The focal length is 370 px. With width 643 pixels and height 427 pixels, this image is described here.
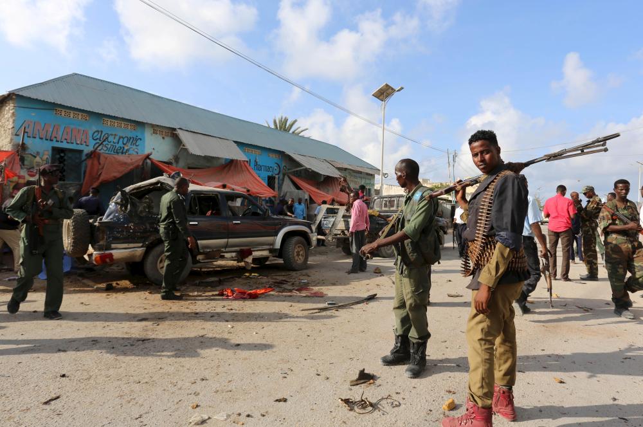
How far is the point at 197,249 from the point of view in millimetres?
6707

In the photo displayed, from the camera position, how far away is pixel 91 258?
606cm

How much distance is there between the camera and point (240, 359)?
11.4ft

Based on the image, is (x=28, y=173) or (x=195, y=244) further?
(x=28, y=173)

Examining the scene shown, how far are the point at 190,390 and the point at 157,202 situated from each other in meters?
5.34

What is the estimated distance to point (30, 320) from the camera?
14.8 ft

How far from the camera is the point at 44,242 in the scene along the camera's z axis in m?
4.54

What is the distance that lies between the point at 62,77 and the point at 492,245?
14755mm

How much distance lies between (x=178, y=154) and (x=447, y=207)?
12.4 metres

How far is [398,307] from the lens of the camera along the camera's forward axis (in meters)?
3.42

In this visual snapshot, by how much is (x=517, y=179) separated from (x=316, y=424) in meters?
1.98

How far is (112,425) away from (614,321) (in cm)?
576

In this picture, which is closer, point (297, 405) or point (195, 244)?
point (297, 405)

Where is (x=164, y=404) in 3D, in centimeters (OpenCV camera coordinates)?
(-111, 135, 262)

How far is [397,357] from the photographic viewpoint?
338cm

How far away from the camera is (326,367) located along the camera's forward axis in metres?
3.29

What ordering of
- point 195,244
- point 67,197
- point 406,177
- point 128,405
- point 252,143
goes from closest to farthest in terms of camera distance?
point 128,405 → point 406,177 → point 67,197 → point 195,244 → point 252,143

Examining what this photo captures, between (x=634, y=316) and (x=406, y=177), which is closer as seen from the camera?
(x=406, y=177)

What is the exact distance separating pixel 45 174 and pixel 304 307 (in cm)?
375

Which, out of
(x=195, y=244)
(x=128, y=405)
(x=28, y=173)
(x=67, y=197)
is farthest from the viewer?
(x=28, y=173)

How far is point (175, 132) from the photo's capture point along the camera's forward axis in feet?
45.6

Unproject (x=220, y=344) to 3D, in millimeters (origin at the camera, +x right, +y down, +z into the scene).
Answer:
(-1053, 1360, 3863)

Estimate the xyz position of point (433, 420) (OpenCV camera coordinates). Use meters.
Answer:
(0.74, 1.37, 2.45)
